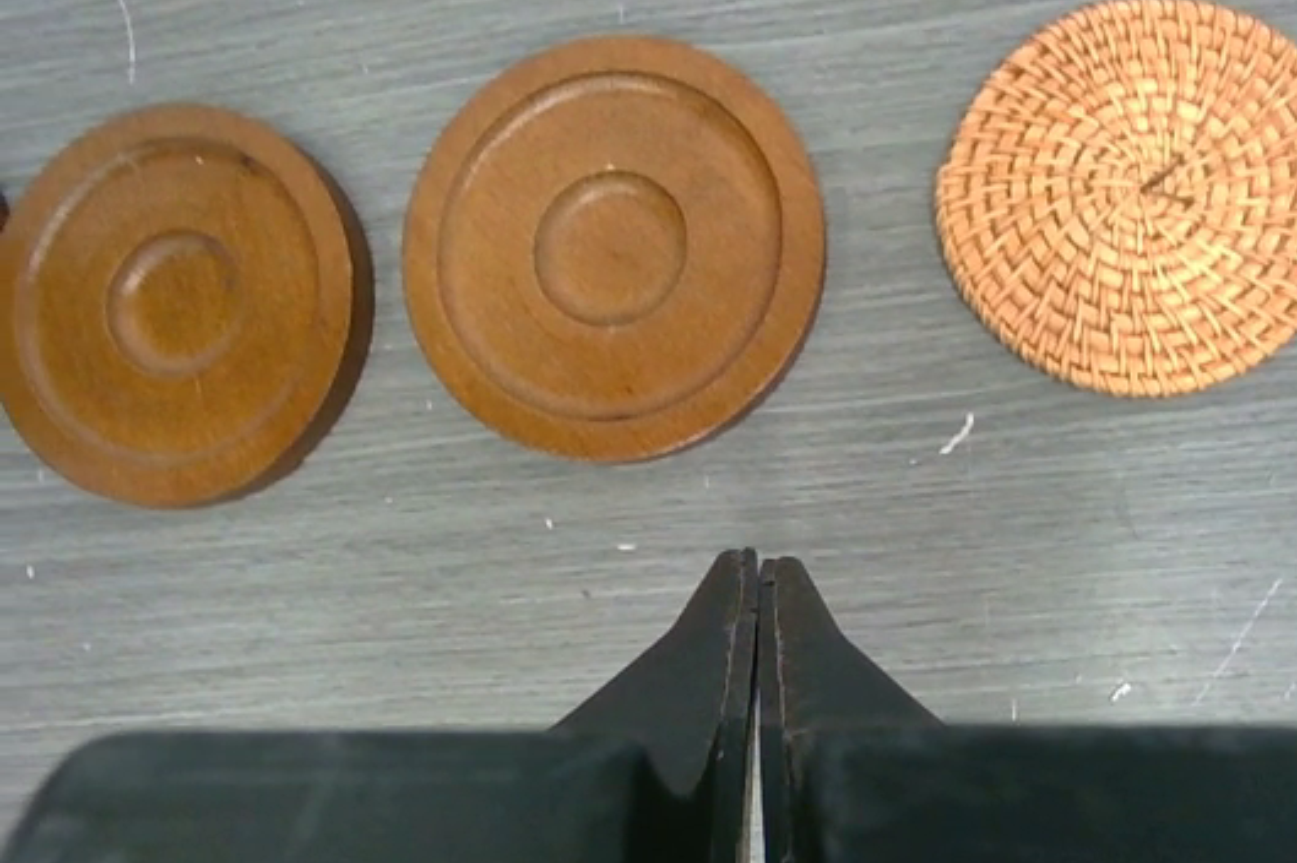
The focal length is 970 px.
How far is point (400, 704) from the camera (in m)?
0.251
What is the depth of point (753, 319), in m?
0.237
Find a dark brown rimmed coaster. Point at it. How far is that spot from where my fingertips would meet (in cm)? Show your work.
Where the fingertips would meet: pixel (757, 577), depth ≈ 14.9 cm
Dark brown rimmed coaster: pixel (182, 261), depth ≈ 26.2 cm
Ahead = object depth − fingertip depth = 26.2 − 14.9 = 11.3 cm
Right of the fingertips ≈ -16.0 cm
Down from the fingertips ≈ -7.3 cm
Straight-line distance = √(ahead² + right² + down²) = √(11.3² + (-16.0)² + (-7.3)²) = 20.9 cm
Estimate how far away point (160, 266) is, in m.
0.263
